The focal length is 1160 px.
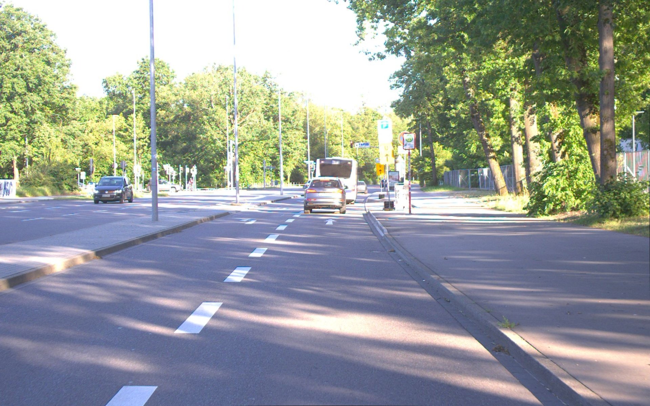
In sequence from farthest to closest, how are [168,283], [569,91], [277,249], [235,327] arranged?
[569,91] → [277,249] → [168,283] → [235,327]

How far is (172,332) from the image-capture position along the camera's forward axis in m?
11.5

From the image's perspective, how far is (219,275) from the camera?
59.2ft

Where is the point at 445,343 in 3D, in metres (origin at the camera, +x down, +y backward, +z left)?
(1.35, -10.89, -1.15)

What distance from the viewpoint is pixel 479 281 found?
1597cm

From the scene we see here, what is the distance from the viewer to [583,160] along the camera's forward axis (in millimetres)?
35704

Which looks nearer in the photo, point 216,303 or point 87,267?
point 216,303

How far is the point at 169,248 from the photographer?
24.1m

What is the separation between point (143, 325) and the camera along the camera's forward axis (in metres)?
12.0

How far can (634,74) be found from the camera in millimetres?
31341

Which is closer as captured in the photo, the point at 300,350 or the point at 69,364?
the point at 69,364

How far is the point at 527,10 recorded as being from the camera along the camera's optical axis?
100 feet

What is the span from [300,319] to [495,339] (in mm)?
2399

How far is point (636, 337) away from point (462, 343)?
1.63 metres

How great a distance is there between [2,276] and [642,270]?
29.2 ft

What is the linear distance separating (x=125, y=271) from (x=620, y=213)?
49.0ft

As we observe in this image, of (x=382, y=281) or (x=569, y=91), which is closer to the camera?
(x=382, y=281)

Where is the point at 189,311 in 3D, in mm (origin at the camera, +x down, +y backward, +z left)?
(1292, -13380, 1536)

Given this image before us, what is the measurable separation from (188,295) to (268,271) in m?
3.92

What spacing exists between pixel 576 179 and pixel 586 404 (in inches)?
1139

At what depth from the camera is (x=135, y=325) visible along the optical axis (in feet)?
39.2

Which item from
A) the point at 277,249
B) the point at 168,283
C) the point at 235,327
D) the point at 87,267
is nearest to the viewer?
the point at 235,327

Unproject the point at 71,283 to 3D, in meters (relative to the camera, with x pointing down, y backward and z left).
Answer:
(1.19, -16.40, 3.55)
